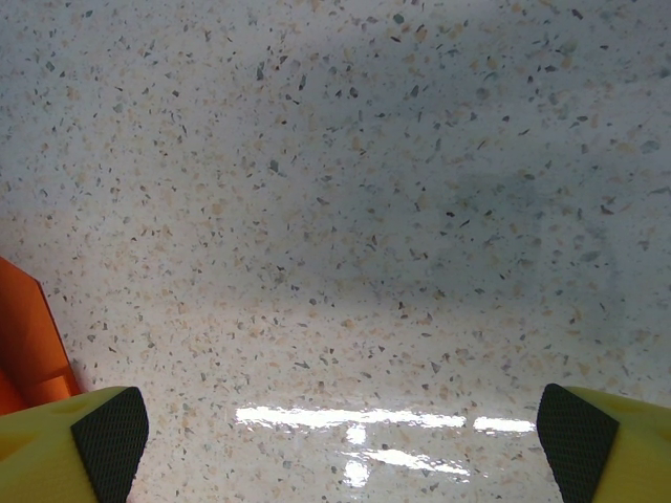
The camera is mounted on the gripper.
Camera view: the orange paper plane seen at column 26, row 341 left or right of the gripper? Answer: left
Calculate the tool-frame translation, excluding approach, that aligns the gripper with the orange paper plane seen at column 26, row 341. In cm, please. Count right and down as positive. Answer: -14.1, 4.3
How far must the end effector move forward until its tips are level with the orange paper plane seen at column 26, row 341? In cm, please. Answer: 7.7
